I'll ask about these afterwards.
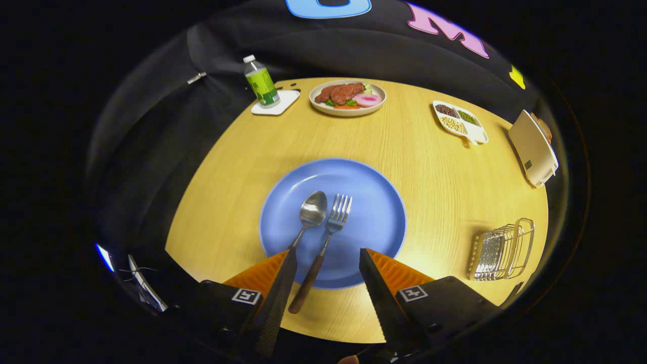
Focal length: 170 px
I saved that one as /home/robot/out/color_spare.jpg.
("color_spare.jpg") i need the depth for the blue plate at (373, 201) 239 millimeters from the camera.
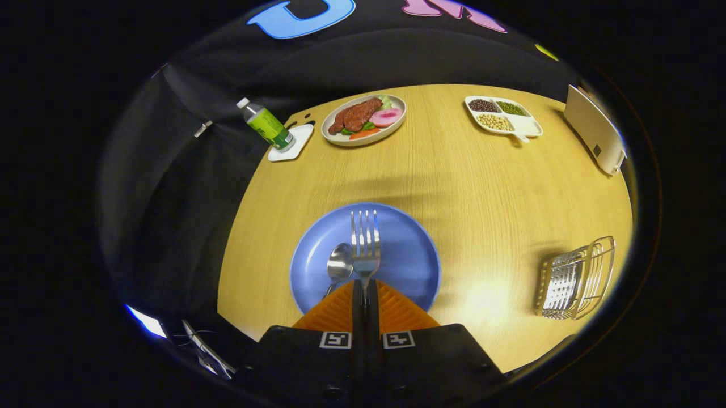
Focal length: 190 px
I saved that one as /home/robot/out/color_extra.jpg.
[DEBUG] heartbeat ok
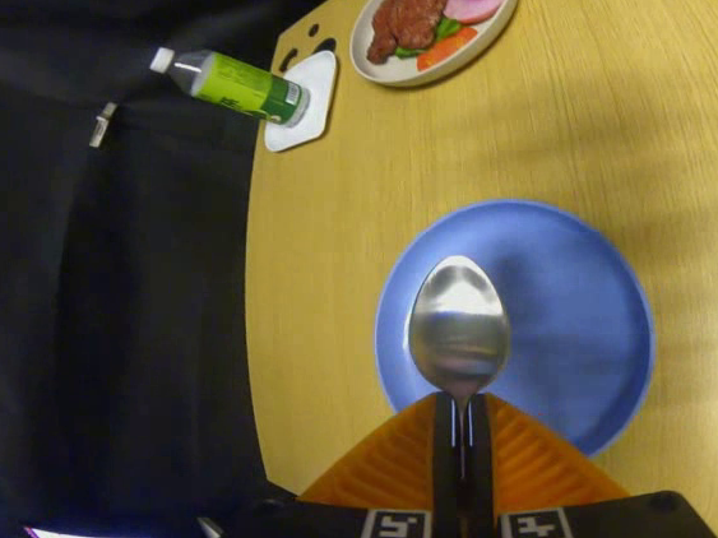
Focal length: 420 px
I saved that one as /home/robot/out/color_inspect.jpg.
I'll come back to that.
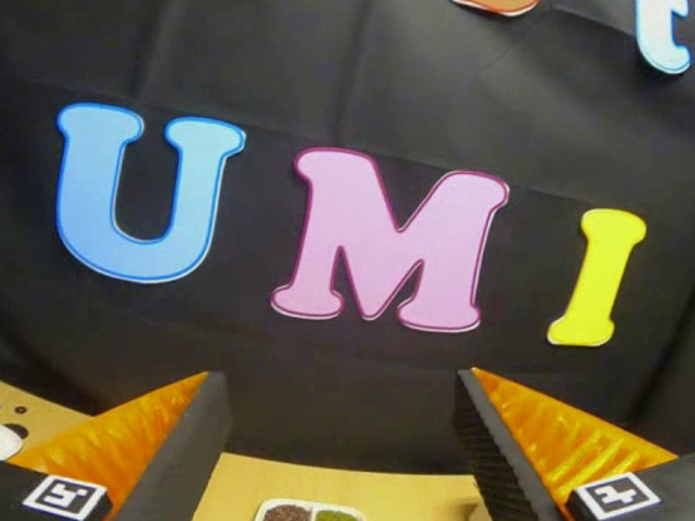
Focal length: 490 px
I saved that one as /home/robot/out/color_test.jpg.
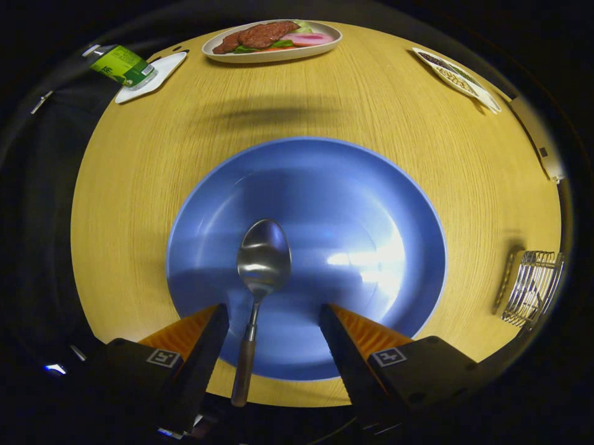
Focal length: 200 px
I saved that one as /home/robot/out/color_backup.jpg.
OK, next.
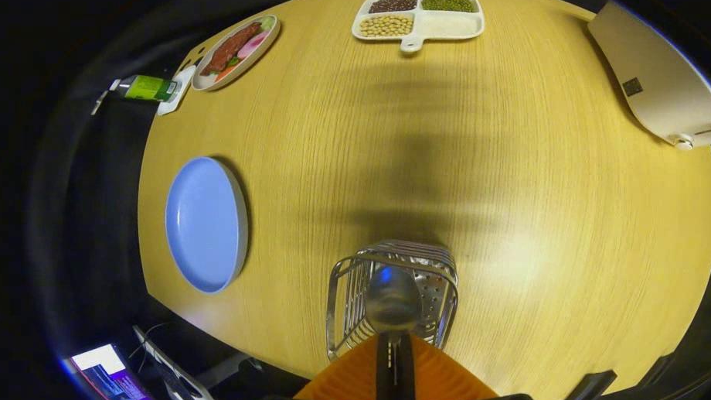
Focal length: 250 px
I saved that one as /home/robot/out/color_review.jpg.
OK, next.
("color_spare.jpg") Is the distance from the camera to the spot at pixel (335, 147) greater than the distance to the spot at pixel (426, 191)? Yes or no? yes
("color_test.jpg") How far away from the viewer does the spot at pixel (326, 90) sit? That's 628 millimeters.
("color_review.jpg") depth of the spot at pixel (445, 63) I'd say 223 millimeters.
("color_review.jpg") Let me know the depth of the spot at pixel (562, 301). Roughly 163 millimeters.
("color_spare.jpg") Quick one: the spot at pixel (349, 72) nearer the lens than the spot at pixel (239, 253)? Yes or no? no
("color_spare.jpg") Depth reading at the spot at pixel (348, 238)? Close to 222 millimeters.
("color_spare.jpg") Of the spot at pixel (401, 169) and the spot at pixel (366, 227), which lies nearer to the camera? Pretty sure it's the spot at pixel (366, 227).
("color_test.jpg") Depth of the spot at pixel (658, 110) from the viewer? I'd say 674 millimeters.
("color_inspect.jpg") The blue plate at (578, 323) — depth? The camera is 231 millimeters from the blue plate at (578, 323).
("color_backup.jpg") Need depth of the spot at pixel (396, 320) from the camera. Roughly 133 millimeters.
